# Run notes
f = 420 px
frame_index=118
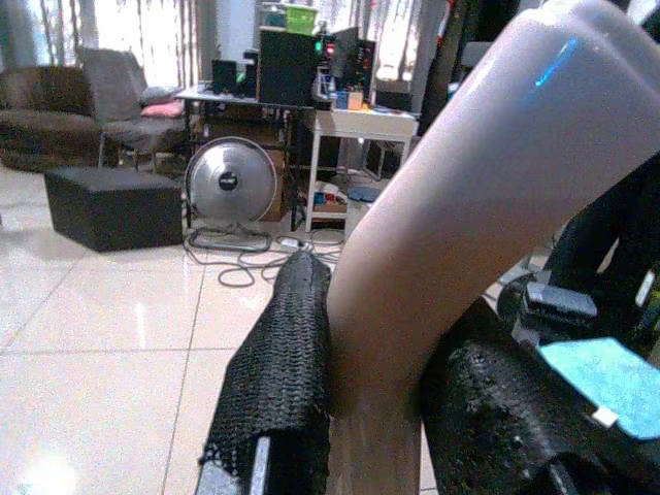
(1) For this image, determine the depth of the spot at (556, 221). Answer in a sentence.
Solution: It's 6.3 cm away.
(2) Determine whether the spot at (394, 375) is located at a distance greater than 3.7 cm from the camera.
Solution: yes
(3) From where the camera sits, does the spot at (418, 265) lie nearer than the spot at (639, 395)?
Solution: yes
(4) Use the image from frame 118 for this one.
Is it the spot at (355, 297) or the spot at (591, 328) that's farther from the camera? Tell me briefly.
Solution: The spot at (591, 328).
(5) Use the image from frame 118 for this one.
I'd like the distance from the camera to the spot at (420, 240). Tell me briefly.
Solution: Depth: 6.1 cm.
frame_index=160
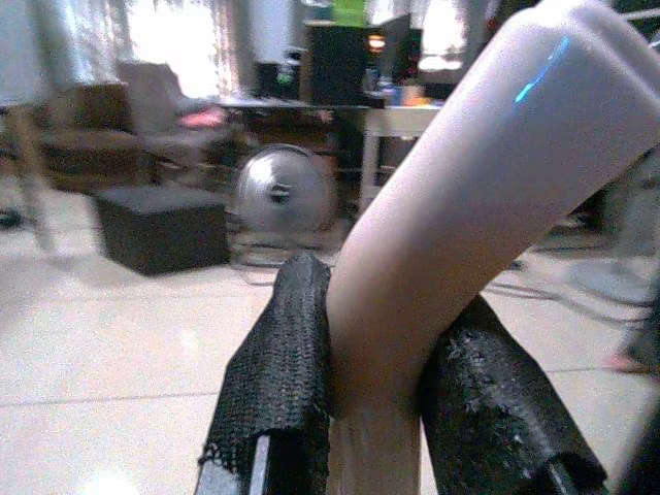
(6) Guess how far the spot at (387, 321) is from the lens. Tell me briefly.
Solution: About 6.7 cm from the camera.
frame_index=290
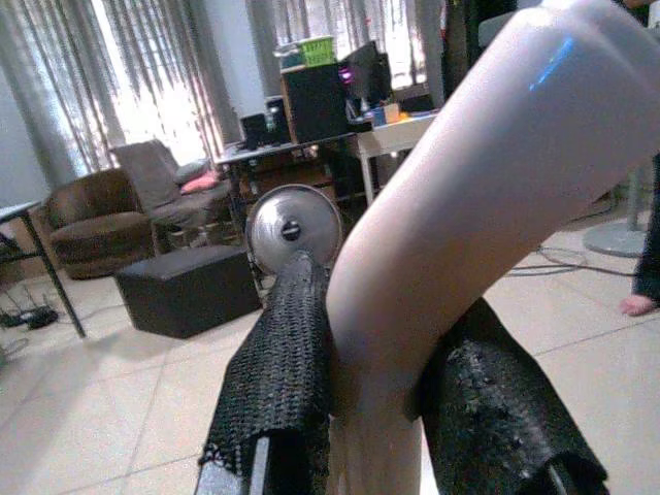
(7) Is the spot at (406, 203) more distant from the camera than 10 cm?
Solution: no
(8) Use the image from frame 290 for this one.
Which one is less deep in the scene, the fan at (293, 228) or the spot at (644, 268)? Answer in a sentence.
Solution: The closer one is the spot at (644, 268).
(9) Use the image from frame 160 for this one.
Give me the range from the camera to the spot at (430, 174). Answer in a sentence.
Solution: The depth is 6.3 cm.
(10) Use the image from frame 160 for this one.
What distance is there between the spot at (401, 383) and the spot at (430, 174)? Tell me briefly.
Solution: 3.6 cm or so.
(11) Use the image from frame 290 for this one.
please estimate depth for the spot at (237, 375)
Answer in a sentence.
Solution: That's 6.1 cm.
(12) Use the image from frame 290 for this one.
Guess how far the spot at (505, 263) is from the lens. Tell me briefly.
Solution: Close to 6.5 cm.
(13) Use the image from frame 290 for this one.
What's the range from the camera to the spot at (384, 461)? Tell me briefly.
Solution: 8.3 cm or so.
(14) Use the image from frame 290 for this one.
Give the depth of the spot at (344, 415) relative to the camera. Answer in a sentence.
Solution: I'd say 7.3 cm.
